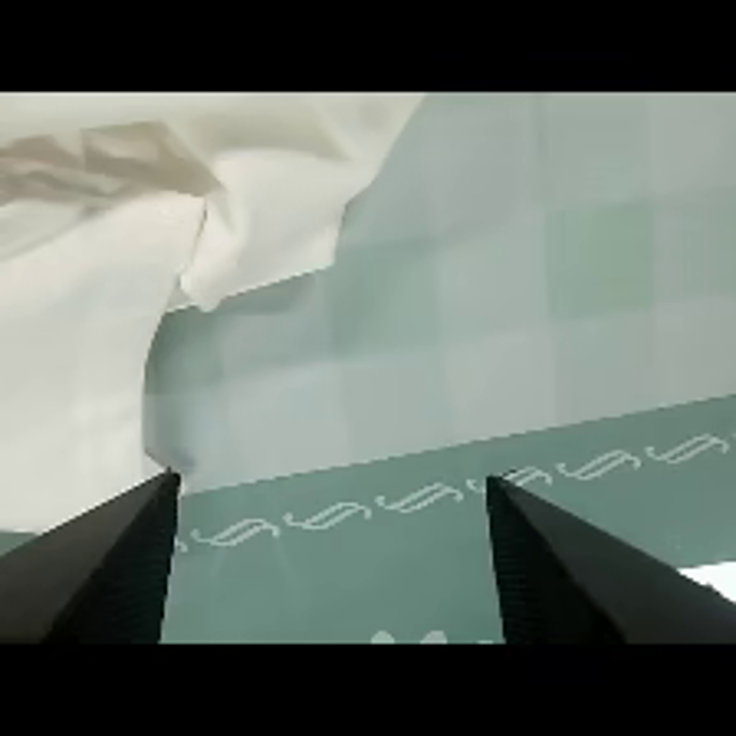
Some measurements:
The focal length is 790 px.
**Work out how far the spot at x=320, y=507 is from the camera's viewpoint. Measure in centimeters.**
That's 28.6 centimeters.

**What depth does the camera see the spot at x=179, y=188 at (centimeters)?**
It's roughly 25.1 centimeters from the lens.

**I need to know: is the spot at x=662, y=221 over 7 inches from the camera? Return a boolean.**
True

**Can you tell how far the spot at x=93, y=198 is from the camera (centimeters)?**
I'd estimate 24.5 centimeters.

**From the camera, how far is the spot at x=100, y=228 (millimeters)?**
Maybe 247 millimeters.

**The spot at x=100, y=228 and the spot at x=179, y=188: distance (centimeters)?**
Roughly 2.8 centimeters in a straight line.

